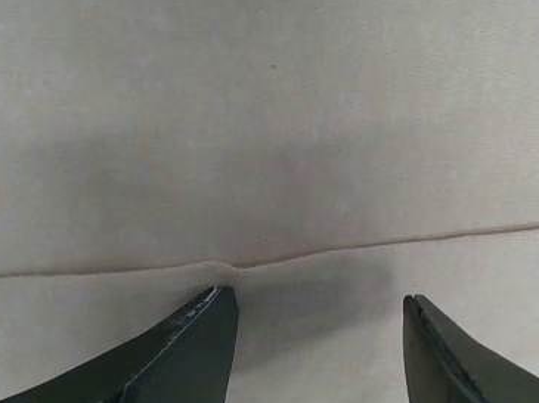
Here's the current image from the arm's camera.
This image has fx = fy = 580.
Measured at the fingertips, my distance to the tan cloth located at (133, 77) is 7 centimeters.
